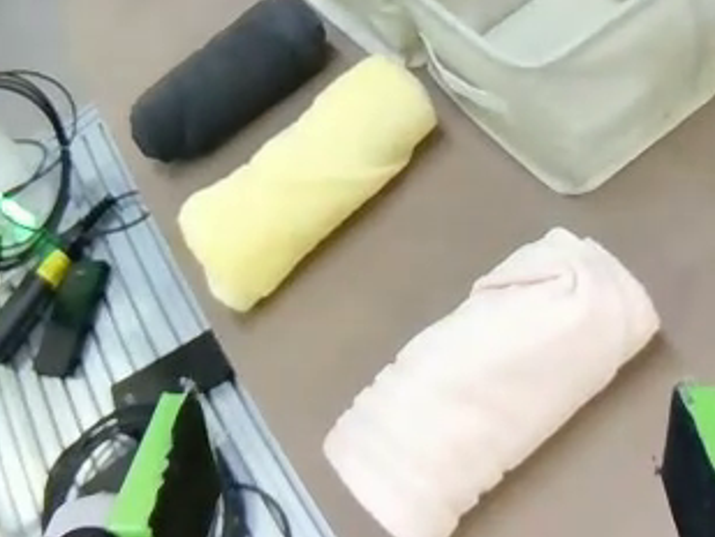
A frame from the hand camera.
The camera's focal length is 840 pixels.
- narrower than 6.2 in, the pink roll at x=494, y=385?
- Yes.
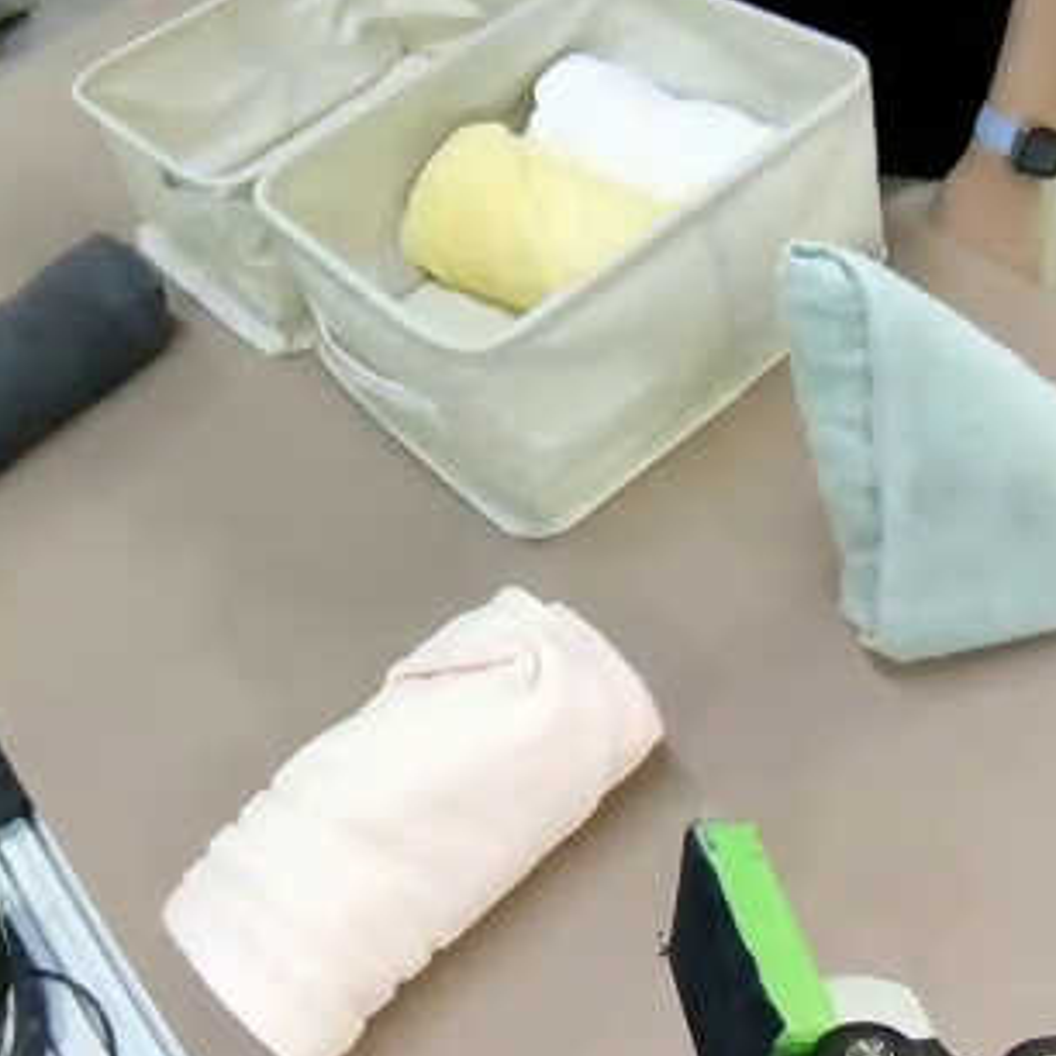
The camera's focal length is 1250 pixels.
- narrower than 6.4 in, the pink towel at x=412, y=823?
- Yes.
